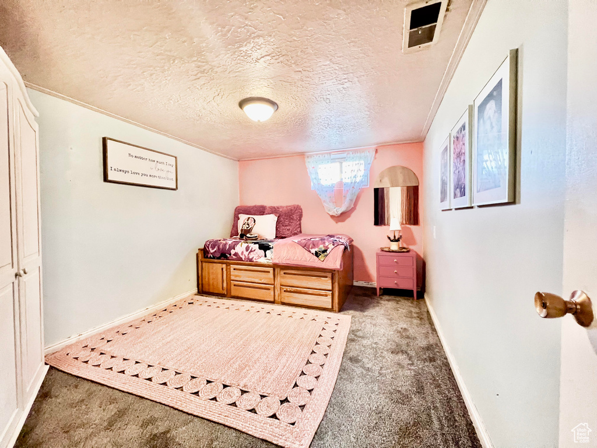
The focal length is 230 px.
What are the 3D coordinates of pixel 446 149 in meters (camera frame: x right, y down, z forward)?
(1.19, -0.60, 1.83)

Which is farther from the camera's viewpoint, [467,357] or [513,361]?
[467,357]

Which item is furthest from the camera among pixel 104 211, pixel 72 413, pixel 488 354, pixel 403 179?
pixel 403 179

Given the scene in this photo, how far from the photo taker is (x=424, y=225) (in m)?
3.28

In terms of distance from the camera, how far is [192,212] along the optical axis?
3.33 metres

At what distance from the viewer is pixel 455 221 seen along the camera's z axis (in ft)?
5.45

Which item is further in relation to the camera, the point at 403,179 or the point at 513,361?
the point at 403,179

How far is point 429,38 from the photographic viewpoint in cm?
137

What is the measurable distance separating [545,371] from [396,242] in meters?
2.59

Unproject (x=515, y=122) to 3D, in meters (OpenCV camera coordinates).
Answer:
(0.80, -0.38, 0.85)

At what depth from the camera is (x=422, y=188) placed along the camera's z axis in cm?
333

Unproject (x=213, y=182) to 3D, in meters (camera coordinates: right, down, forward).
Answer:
(-1.39, -0.68, 3.76)

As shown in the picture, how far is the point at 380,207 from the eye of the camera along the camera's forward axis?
3.58m

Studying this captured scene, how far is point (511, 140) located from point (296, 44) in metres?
1.27

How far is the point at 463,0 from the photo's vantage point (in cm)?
112

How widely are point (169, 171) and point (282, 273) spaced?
196 cm

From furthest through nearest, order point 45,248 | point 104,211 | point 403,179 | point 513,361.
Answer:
point 403,179 → point 104,211 → point 45,248 → point 513,361

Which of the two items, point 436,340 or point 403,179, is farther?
point 403,179

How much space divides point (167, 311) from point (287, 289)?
1458 mm

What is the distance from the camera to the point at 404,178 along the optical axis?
3461 mm

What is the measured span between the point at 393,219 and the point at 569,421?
287 cm

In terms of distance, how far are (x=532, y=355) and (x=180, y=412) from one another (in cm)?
171

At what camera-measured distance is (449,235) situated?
5.94 ft
